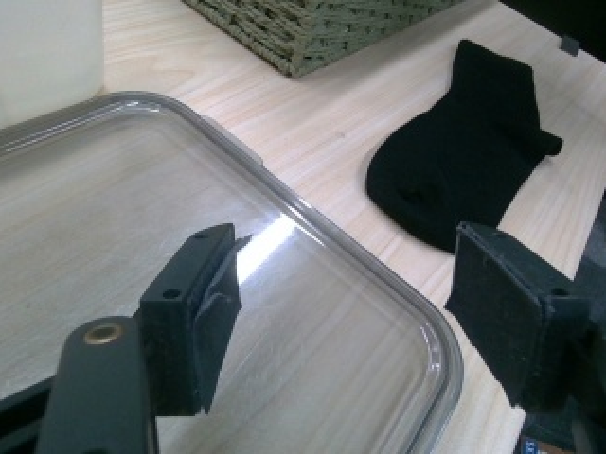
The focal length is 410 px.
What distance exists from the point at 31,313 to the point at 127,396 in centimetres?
10.5

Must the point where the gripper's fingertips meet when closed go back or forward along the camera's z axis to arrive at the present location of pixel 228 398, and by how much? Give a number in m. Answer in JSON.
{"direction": "forward", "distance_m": 0.025}

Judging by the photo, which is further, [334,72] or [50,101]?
[334,72]

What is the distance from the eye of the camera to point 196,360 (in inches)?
2.95

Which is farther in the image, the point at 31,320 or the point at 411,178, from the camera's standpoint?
the point at 411,178

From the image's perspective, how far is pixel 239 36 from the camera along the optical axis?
10.58 inches

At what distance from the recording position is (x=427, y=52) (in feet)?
1.126

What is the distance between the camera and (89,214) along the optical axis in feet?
0.541

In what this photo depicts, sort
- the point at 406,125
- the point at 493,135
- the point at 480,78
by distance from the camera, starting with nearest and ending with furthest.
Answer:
the point at 406,125 < the point at 493,135 < the point at 480,78

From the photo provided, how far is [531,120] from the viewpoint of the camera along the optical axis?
12.30 inches

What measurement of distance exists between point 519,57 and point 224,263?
0.415 m

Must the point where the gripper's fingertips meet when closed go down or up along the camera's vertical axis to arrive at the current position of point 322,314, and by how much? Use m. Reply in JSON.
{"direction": "down", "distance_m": 0.028}

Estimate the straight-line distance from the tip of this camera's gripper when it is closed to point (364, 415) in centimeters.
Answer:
7.0

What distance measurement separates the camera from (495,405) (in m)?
0.163

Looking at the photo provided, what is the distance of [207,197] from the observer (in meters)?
0.187

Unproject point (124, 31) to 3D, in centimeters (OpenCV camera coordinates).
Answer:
(-10.7, -11.8, 24.6)

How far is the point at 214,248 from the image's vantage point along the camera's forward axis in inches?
3.57

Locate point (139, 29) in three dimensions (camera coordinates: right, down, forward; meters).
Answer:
(-0.100, -0.121, 0.252)

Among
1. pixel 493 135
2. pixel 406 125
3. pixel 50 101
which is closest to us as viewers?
pixel 50 101

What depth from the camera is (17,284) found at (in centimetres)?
14.1

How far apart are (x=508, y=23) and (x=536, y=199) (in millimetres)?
288

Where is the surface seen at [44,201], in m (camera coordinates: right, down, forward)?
(-0.102, -0.010, 0.163)

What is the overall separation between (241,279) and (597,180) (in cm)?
27.6

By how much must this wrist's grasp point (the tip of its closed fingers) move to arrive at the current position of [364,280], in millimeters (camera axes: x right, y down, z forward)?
(17, 17, 70)

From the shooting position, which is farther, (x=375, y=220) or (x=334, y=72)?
(x=334, y=72)

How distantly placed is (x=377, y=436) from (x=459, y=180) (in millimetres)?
154

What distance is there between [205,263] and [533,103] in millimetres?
338
